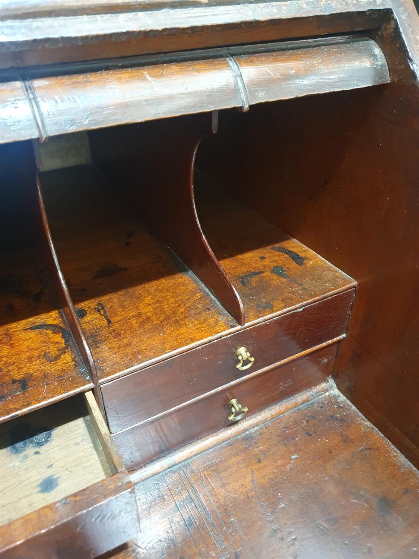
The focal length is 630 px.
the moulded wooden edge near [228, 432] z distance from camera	61.7 cm
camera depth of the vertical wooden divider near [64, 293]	50.2 cm
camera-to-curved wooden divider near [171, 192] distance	59.0 cm
